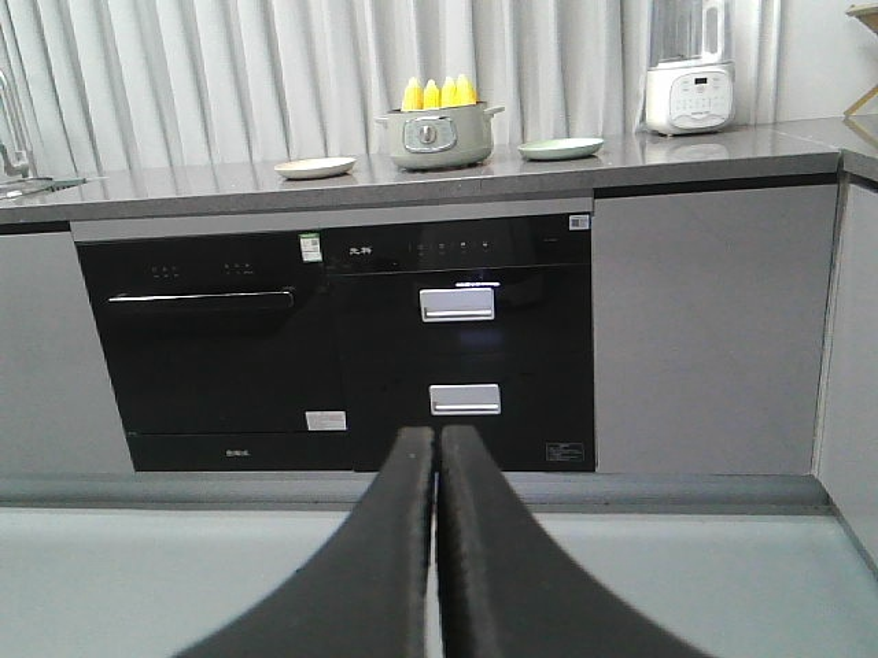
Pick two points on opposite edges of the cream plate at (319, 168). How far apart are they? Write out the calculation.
True size ≈ 17.9 cm
Edge pixels: (276, 172), (354, 165)
Size in the image = √((354 - 276)² + (172 - 165)²) = 78 px
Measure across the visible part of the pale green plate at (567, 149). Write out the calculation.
True size ≈ 17.9 cm
Edge pixels: (519, 152), (601, 147)
Size in the image = √((601 - 519)² + (152 - 147)²) = 82 px
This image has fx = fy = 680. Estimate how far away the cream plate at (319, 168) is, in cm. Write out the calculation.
Depth = focal length × true size / size in the image = 680 × 17.9 / 78 = 156.1 cm
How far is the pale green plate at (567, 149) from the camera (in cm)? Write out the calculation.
Depth = focal length × true size / size in the image = 680 × 17.9 / 82 = 148.4 cm
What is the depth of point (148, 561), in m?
1.595
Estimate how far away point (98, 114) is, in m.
2.090
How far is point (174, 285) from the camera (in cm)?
157.6
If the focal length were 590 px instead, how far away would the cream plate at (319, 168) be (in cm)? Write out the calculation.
Depth = focal length × true size / size in the image = 590 × 17.9 / 78 = 135.4 cm
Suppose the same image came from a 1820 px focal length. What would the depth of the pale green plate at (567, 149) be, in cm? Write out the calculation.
Depth = focal length × true size / size in the image = 1820 × 17.9 / 82 = 397.3 cm
